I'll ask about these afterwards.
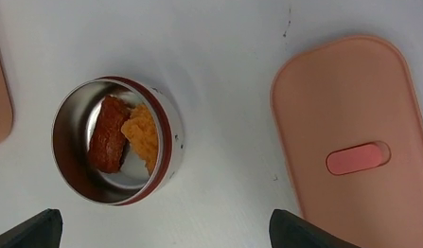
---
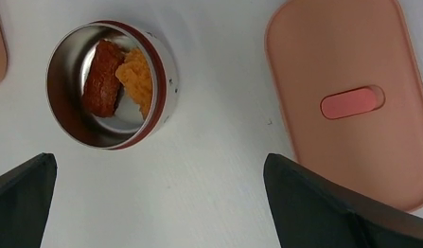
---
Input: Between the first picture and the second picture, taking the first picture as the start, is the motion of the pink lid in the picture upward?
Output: yes
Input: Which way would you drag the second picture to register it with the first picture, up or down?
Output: down
